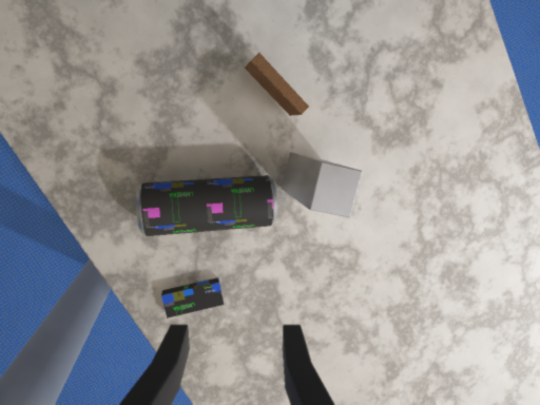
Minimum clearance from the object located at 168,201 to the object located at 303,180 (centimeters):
1.4
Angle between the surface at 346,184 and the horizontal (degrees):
0
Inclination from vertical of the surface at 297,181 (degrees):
0
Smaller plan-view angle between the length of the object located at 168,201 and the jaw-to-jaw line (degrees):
3
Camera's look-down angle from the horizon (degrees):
75
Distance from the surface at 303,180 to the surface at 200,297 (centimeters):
17.6
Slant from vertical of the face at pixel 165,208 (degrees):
79
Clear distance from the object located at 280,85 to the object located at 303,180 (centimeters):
3.9
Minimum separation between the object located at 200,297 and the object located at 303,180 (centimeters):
12.2
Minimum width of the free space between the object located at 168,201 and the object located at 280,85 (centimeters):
6.7
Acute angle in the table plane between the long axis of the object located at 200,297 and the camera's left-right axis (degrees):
10
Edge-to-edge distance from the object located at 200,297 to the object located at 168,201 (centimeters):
6.3
